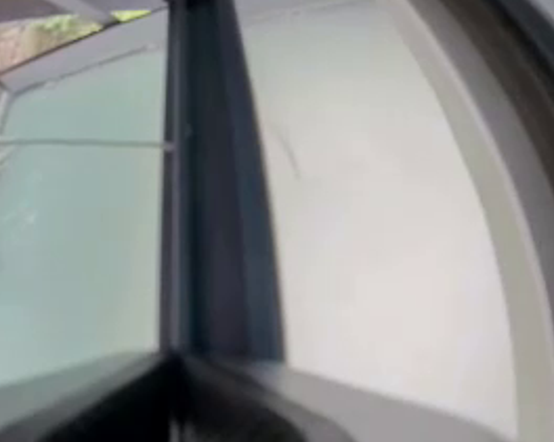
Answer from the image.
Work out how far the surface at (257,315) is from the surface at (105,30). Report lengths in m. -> About 0.523 meters.
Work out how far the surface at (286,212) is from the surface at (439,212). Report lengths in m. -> About 0.158 meters.
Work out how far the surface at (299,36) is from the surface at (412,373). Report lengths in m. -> About 0.439 meters.
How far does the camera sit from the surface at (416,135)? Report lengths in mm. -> About 361 millimeters.
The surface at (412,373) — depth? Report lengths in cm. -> About 28.1 centimeters.
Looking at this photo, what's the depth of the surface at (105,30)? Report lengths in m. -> About 0.408 meters.
